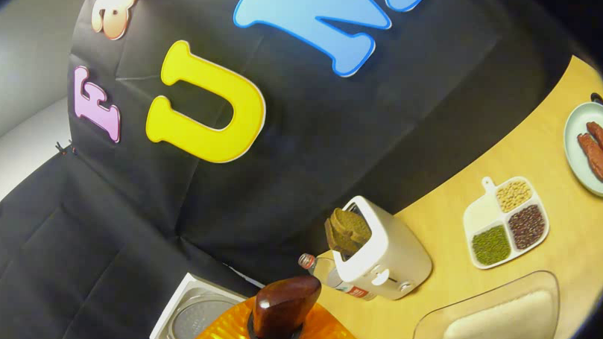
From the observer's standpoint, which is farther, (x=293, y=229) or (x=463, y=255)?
(x=293, y=229)

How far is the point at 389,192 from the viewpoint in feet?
1.92

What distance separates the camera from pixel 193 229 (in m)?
0.78

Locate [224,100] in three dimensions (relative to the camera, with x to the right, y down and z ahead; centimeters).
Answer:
(-17.9, -19.2, 53.5)

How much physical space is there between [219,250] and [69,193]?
2.411ft

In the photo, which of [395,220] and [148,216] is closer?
[395,220]

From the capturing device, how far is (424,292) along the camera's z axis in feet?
1.26

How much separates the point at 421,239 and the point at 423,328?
243 mm

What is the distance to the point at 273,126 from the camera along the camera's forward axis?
1.810 feet

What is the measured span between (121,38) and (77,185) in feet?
2.31

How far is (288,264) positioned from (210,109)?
638 mm

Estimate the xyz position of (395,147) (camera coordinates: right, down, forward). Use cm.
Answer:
(21.1, -6.0, 50.6)

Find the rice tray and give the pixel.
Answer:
(490,338)

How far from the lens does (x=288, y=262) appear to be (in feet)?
2.59

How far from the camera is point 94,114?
1.914 ft

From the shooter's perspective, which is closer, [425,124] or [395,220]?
[425,124]

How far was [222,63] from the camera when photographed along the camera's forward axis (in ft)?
1.58

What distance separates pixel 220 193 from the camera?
0.68 m
